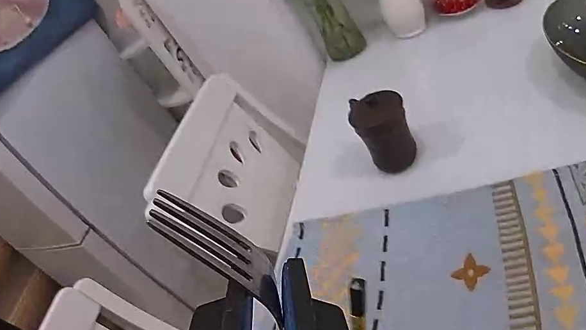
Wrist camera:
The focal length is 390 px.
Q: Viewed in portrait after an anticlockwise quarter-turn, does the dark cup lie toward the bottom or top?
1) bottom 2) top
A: 2) top
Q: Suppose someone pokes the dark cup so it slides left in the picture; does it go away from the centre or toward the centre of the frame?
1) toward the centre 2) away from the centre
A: 1) toward the centre
